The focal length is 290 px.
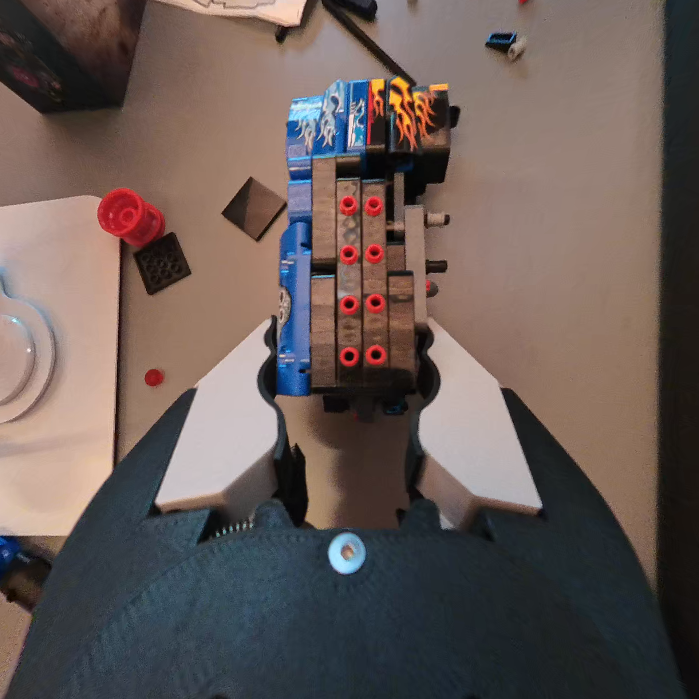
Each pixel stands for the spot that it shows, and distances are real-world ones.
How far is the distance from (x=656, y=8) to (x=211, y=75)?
0.934 feet

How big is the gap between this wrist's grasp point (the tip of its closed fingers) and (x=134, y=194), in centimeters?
16.3

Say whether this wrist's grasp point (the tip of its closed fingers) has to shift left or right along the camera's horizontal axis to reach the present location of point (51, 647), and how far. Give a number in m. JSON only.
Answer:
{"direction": "left", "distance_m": 0.043}

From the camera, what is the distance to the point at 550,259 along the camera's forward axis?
170 millimetres

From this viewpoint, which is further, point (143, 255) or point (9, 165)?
point (9, 165)

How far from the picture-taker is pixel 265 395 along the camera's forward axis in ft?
0.297

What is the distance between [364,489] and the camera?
169 mm

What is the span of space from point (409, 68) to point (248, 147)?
11.8cm

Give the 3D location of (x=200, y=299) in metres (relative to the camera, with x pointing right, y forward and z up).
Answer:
(-0.099, 0.194, 0.033)

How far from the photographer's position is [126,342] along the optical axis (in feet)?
0.647

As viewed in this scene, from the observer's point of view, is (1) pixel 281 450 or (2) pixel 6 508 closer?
(1) pixel 281 450

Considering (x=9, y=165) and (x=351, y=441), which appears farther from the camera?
(x=9, y=165)

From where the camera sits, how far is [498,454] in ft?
0.229

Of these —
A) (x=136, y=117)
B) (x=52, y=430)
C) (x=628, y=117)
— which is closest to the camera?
(x=628, y=117)

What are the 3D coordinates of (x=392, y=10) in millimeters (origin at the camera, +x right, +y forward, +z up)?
(29, 197, 228)

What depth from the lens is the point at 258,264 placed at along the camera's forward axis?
19.2 centimetres

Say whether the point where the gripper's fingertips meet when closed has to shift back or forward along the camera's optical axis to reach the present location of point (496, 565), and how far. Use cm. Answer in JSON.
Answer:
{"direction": "back", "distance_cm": 10.4}

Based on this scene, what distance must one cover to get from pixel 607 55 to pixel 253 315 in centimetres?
26.7

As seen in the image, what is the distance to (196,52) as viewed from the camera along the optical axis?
0.213 metres

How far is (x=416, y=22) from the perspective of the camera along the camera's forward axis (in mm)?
194

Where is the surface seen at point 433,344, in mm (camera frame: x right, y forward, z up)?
(32, 111, 2)

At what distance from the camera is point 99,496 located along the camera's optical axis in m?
0.061

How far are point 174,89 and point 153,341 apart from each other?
183 millimetres

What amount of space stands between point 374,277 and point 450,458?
64 millimetres

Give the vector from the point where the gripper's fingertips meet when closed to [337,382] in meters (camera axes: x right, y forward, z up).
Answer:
(-0.004, -0.052, -0.027)

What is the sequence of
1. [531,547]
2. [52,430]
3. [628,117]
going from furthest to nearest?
[52,430], [628,117], [531,547]

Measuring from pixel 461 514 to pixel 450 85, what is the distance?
0.242 meters
